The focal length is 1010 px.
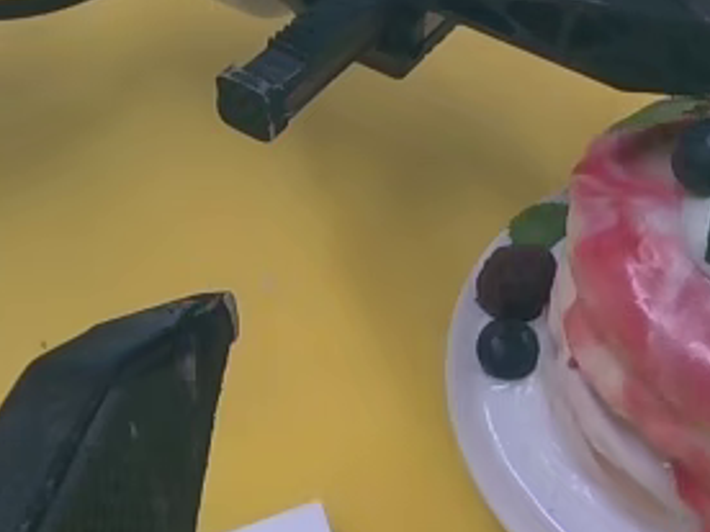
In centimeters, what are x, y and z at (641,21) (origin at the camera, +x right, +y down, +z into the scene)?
(5.4, -4.6, 18.2)

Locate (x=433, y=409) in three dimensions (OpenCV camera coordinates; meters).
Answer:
(0.019, 0.033, 0.233)

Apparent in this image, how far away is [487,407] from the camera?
0.219 meters

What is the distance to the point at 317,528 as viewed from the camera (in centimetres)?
21.1

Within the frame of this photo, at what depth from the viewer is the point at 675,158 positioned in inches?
6.70

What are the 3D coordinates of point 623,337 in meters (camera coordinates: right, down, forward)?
(0.047, 0.013, 0.173)

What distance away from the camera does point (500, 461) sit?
0.213 metres

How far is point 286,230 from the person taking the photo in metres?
0.266

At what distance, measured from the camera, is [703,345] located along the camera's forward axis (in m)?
0.161

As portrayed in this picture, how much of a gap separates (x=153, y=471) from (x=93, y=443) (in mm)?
11

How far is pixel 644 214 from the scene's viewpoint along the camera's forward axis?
0.565ft

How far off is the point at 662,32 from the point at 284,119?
72 millimetres

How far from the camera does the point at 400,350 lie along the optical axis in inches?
9.55

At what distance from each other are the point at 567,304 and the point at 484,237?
6.6 cm

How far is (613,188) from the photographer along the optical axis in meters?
0.180
